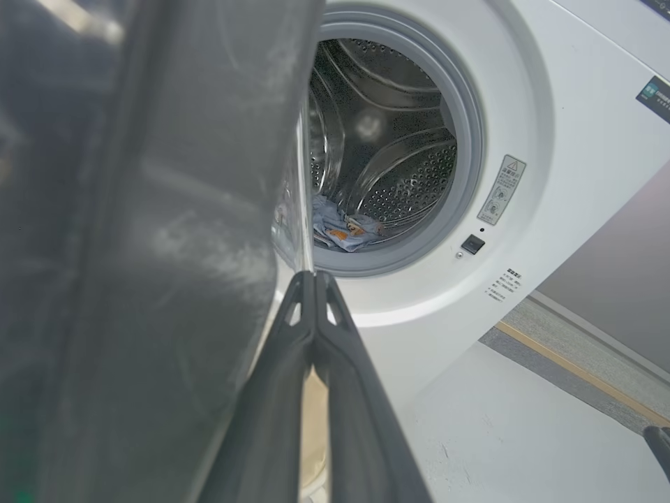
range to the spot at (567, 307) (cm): 150.1
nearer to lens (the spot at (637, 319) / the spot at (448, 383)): spot at (448, 383)
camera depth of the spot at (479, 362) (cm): 110.4
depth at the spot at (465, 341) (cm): 51.5
